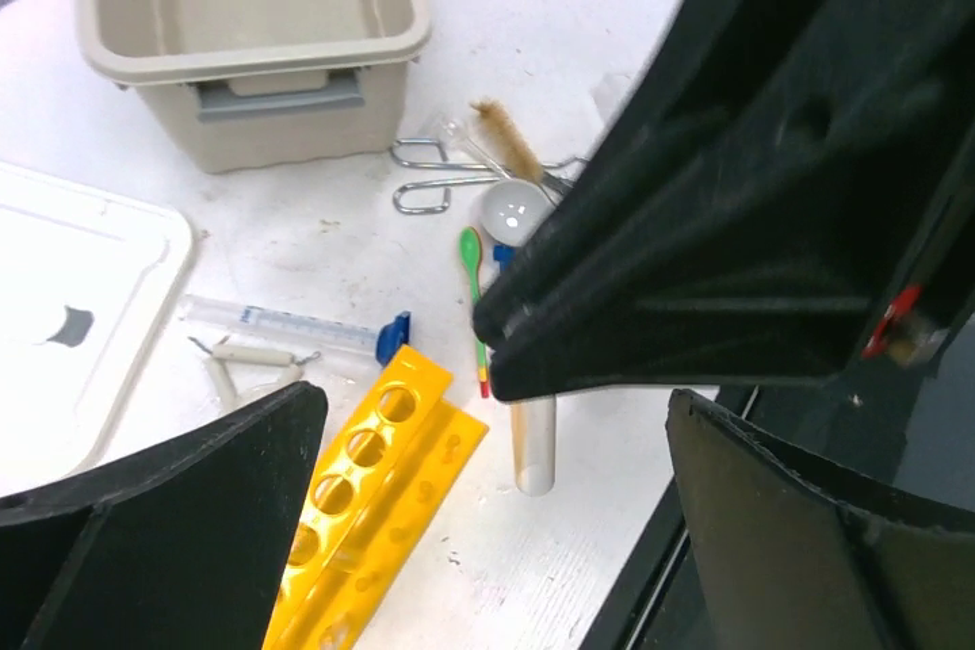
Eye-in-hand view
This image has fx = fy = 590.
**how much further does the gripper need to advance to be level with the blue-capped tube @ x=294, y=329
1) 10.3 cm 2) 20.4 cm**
2)

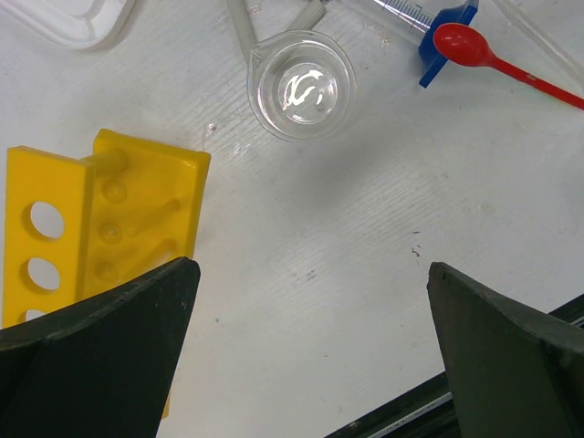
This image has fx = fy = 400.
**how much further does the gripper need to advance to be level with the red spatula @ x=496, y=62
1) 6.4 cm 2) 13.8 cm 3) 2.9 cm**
2)

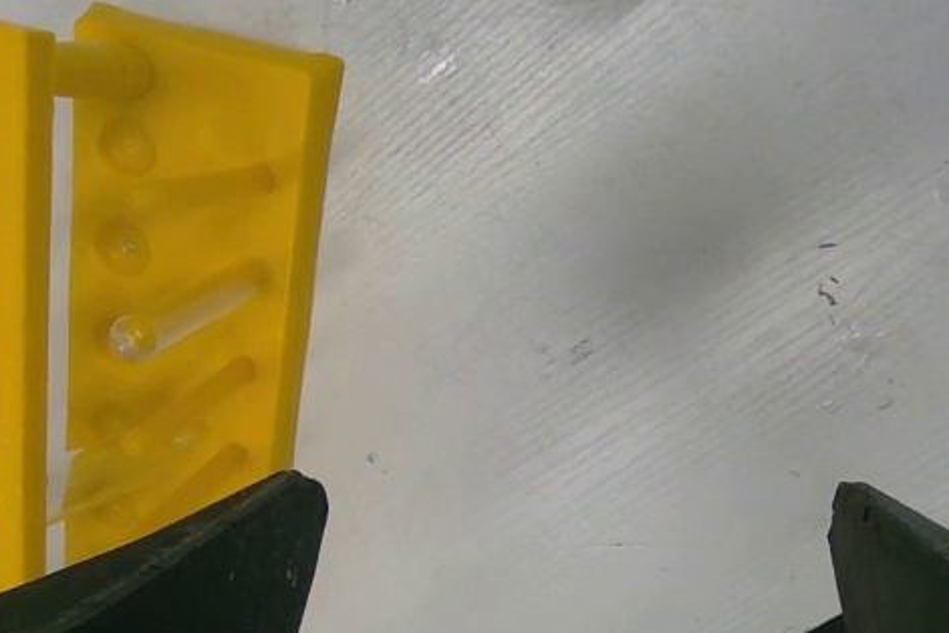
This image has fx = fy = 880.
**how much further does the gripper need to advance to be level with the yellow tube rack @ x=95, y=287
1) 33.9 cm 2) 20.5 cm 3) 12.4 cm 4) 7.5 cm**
3)

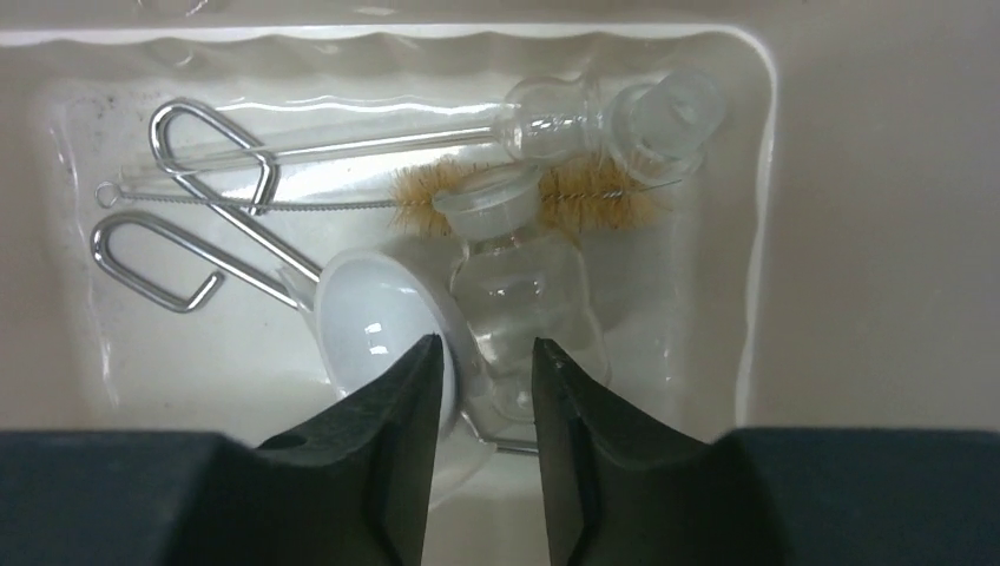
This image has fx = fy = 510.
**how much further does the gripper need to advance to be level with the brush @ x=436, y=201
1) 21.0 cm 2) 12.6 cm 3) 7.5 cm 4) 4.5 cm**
4)

